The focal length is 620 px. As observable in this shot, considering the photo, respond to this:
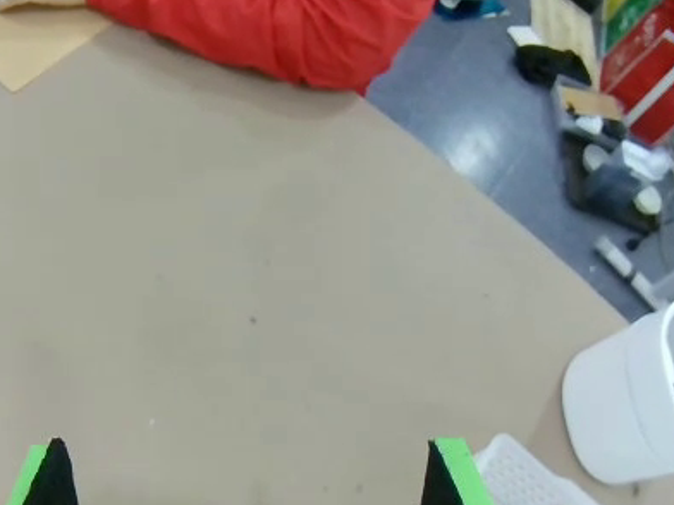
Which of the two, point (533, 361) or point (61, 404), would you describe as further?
point (533, 361)

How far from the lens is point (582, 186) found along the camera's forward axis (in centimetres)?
189.3

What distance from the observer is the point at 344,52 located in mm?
550

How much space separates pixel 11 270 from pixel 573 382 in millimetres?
480

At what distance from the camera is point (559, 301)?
57.5cm

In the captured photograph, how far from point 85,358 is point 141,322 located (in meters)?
0.052

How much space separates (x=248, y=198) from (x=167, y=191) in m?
0.069

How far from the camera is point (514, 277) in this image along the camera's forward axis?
22.49 inches

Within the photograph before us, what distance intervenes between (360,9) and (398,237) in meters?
0.209

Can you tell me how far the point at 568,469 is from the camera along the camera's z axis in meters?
0.504

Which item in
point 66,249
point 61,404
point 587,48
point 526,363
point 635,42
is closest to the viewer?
point 61,404

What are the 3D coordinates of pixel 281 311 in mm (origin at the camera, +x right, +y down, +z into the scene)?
(-44, 47, 489)

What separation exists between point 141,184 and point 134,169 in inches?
0.65

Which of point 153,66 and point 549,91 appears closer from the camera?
point 153,66

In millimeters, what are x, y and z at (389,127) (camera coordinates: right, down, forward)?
(53, -122, 604)

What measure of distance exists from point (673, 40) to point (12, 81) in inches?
80.44

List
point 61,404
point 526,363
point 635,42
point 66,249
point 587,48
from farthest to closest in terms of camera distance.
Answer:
point 587,48, point 635,42, point 526,363, point 66,249, point 61,404

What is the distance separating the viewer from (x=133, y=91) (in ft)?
1.767

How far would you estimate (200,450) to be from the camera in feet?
1.394

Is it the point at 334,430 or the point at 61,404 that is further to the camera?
the point at 334,430

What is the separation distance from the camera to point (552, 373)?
0.540 meters

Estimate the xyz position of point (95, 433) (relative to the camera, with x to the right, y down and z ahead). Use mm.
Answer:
(-170, 129, 407)

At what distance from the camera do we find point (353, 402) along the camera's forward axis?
0.474m
